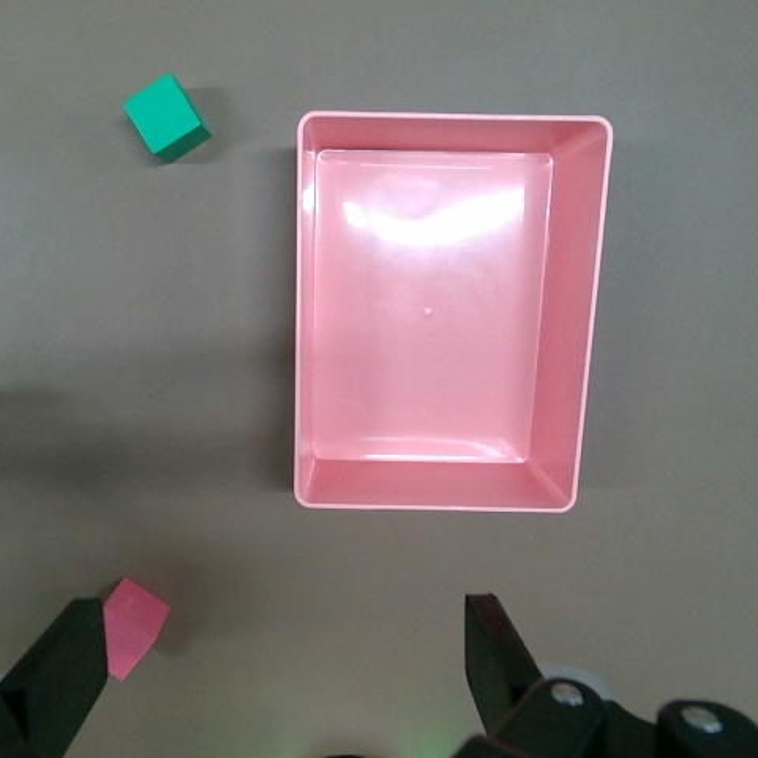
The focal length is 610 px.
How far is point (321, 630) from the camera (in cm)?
65.7
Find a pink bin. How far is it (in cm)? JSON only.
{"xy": [449, 498], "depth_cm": 54.0}
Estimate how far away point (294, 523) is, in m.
0.633
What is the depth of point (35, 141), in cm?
56.3
